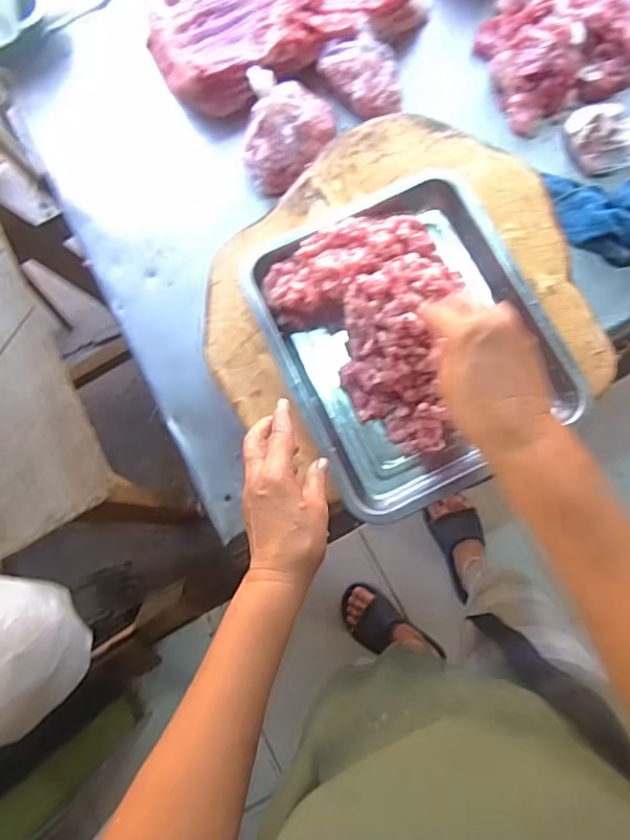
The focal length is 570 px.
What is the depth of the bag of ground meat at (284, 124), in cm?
70.1
